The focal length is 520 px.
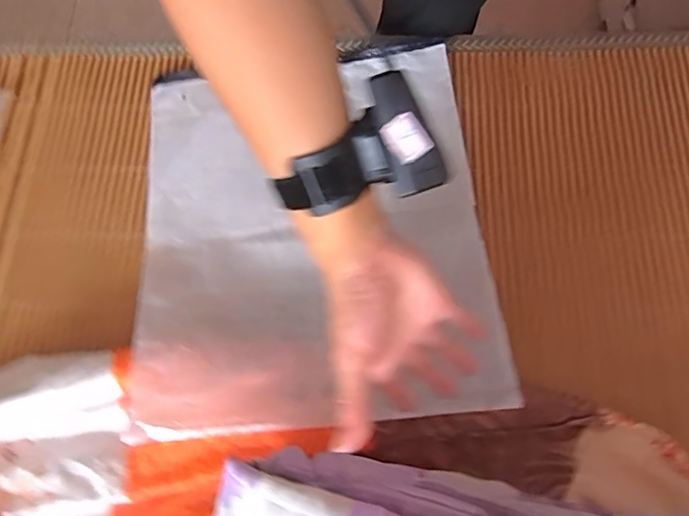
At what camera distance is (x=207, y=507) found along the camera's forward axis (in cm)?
42.1

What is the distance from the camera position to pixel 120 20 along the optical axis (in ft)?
4.087

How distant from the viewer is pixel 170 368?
0.466 metres

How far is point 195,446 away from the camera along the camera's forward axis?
44.6 centimetres

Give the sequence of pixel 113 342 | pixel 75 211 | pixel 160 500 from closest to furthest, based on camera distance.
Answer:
1. pixel 160 500
2. pixel 113 342
3. pixel 75 211

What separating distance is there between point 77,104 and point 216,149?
0.606ft

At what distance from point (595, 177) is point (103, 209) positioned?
21.21 inches

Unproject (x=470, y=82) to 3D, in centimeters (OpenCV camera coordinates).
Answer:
(14.7, -20.6, 60.8)

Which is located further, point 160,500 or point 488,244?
point 488,244

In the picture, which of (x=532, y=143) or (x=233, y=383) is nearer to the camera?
(x=233, y=383)

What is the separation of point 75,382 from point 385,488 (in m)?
0.290

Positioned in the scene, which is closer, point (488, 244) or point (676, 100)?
point (488, 244)

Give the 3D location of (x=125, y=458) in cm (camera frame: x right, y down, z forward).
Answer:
(-18.8, 17.3, 44.7)

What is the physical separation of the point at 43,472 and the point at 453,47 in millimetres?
602

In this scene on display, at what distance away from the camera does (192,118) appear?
0.585 metres

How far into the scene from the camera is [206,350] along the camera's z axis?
48.2 cm

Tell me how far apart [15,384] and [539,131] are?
0.589 metres

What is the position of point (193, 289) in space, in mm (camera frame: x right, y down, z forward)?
(-151, 32, 519)

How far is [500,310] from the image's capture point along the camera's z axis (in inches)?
19.79

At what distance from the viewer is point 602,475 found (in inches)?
17.23

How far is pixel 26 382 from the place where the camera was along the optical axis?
1.500 feet

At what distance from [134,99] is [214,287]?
0.845 feet

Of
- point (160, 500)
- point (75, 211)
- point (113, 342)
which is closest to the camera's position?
point (160, 500)
